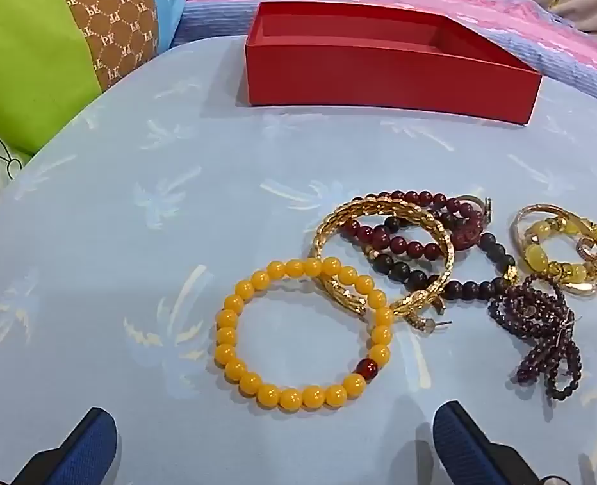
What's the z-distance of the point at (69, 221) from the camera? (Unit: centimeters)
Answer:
19.0 cm, roughly.
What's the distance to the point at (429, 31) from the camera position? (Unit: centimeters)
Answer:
The camera is 45.2 cm from the point at (429, 31).
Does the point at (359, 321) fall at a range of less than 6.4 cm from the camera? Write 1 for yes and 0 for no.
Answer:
0
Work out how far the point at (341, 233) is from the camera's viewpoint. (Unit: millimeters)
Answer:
Close to 184 mm.
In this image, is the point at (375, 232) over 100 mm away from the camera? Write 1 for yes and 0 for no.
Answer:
1
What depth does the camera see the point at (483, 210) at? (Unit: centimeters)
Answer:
Looks like 19.4 cm.
